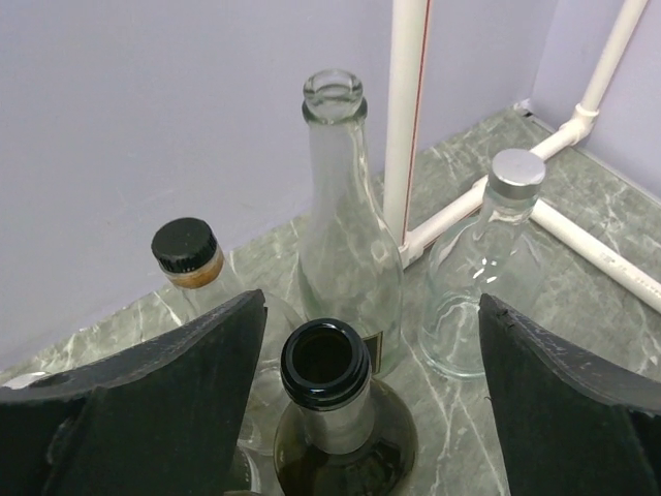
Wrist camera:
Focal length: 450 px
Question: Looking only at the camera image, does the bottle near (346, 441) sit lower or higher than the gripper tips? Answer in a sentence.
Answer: In the camera image, the bottle near (346, 441) appears lower than the gripper tips.

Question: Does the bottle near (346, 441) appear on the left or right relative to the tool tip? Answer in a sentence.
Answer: With respect to the fingers, the bottle near (346, 441) is located on the left.

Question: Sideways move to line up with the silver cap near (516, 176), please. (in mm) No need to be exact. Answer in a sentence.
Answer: The side-to-side move that centers the gripper on the silver cap near (516, 176) is 80 millimetres to the right.

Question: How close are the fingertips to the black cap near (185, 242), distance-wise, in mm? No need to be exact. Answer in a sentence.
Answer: From the end effector fingertips to the black cap near (185, 242) it is 112 millimetres.

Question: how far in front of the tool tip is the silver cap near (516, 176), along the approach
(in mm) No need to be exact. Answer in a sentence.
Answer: Only counting the approach direction, the silver cap near (516, 176) is forward of the fingertip plane by 120 millimetres.

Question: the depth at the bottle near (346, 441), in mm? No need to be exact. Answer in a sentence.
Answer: From where the picture was taken, the bottle near (346, 441) is about 173 millimetres away.

